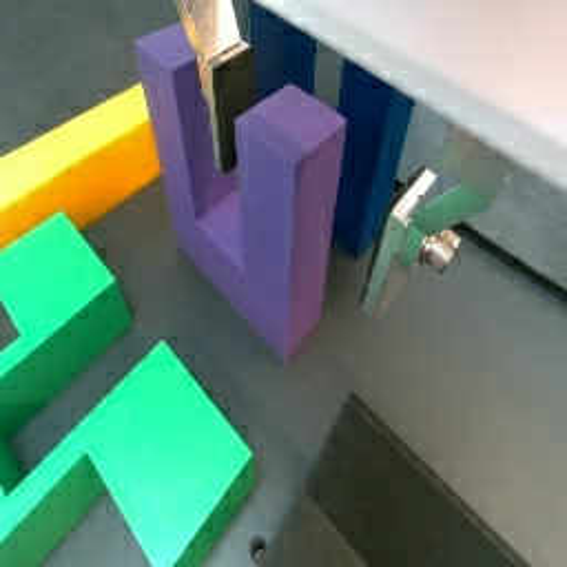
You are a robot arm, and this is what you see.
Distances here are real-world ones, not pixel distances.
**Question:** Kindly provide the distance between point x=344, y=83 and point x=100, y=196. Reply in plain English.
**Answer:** Point x=344, y=83 and point x=100, y=196 sit about 172 mm from each other.

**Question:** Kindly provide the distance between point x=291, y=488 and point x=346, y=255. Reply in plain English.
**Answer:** Point x=291, y=488 and point x=346, y=255 sit about 119 mm from each other.

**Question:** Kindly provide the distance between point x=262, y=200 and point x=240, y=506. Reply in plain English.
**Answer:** Point x=262, y=200 and point x=240, y=506 sit about 101 mm from each other.

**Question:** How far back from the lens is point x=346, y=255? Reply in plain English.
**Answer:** Point x=346, y=255 lies at roughly 233 mm from the camera.

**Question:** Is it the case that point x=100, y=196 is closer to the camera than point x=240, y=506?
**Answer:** No

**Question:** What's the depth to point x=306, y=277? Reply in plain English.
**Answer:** Along the camera's viewing axis, point x=306, y=277 is 163 mm out.

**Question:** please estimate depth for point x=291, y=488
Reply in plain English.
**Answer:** Seen from the camera, point x=291, y=488 lies at a depth of 161 mm.

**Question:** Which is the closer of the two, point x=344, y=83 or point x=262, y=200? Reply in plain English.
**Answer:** Looking at point x=344, y=83 and point x=262, y=200, the camera sits closer to point x=262, y=200.

